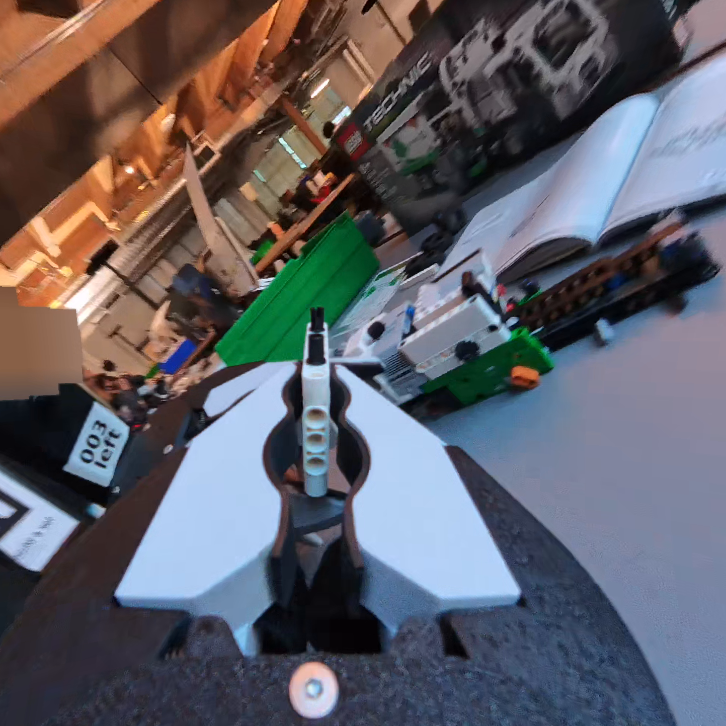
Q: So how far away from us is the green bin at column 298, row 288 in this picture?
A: It's 630 mm away.
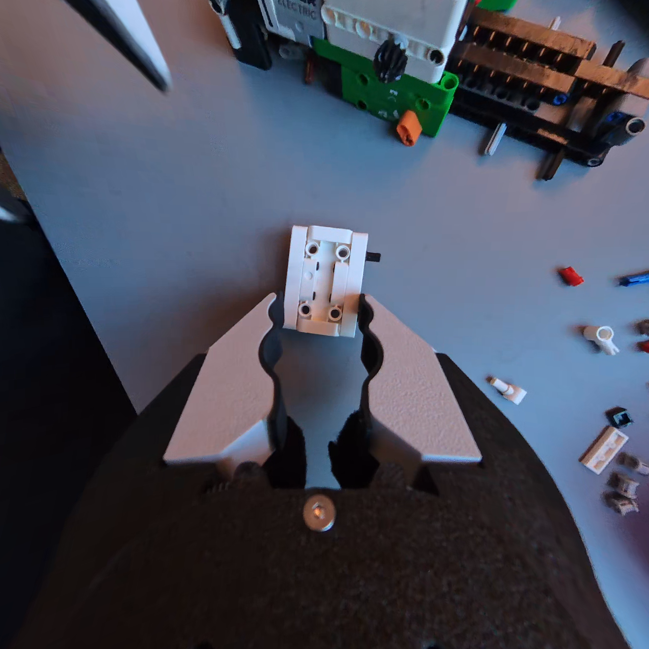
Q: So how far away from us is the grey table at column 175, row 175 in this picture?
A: It's 168 mm away.
